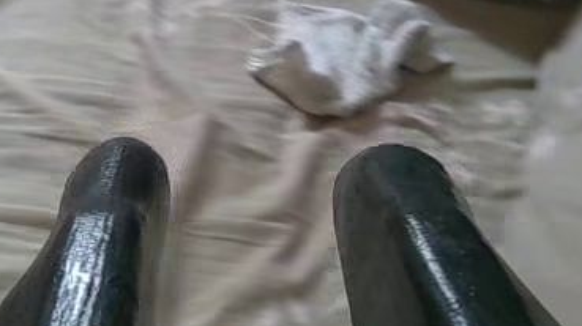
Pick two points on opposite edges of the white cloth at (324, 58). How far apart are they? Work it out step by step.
Physical size: about 16.3 cm
Edge pixels: (248, 63), (441, 52)
Size in the image = sqrt((441 - 248)^2 + (63 - 52)^2) = 193 px
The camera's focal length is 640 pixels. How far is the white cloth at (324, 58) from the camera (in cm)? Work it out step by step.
Distance = focal length * physical size / size in the image = 640 * 16.3 / 193 = 54.1 cm
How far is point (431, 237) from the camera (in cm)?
7.2
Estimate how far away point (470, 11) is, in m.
0.572
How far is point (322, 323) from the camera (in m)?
0.344
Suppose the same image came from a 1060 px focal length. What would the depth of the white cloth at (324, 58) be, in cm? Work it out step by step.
Distance = focal length * physical size / size in the image = 1060 * 16.3 / 193 = 89.5 cm
